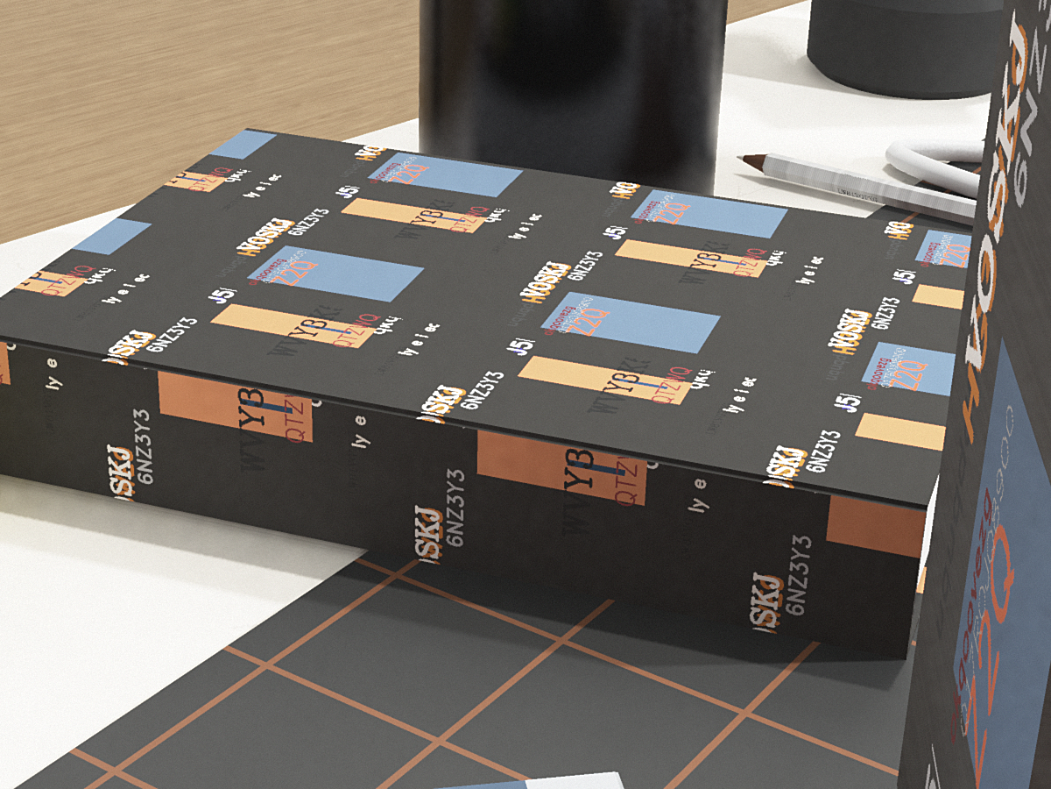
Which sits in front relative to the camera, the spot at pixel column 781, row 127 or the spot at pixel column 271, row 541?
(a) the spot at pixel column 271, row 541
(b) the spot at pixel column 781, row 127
a

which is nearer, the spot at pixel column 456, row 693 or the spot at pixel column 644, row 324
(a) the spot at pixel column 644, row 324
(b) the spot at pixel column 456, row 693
b

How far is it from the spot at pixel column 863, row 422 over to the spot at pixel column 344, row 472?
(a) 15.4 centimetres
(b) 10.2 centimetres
b

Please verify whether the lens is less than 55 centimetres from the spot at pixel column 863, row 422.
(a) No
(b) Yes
b

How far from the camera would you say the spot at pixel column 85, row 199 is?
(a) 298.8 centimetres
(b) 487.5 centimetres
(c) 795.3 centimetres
a

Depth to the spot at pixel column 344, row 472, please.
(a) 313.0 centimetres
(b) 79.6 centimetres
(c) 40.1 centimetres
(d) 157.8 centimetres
c

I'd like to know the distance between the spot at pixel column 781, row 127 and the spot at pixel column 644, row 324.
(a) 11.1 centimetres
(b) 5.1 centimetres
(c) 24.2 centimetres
c

